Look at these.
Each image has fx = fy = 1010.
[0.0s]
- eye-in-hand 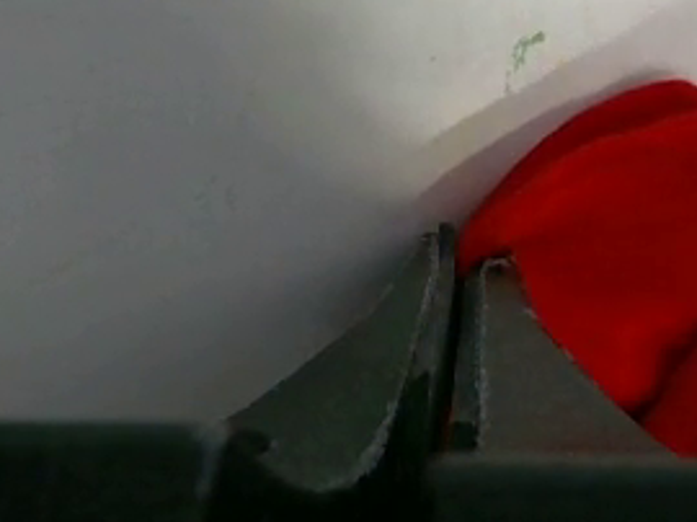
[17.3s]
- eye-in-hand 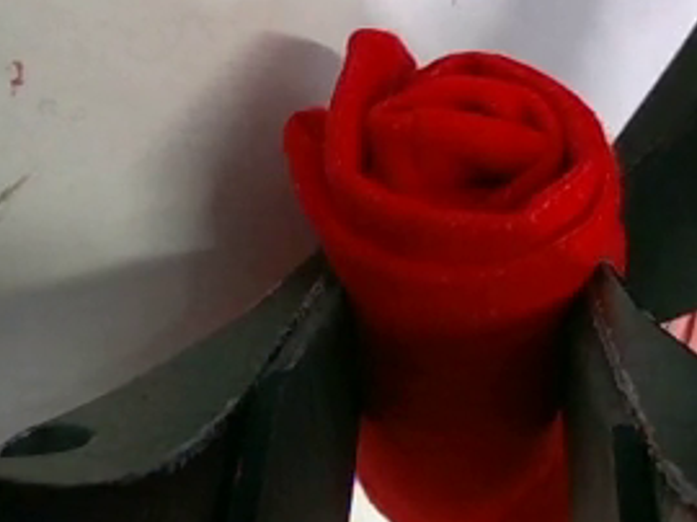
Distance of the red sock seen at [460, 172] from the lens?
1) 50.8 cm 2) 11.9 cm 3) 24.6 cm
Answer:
2)
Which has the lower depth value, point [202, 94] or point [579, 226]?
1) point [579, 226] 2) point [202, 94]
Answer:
1)
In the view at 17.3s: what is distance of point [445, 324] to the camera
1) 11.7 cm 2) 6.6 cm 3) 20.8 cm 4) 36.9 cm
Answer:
1)
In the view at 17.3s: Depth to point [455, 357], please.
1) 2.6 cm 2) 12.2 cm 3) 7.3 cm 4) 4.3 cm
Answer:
2)
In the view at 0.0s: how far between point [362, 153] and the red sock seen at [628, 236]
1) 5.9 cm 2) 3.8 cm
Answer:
1)
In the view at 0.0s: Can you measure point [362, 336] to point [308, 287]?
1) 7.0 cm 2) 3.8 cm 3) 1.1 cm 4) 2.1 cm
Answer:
2)
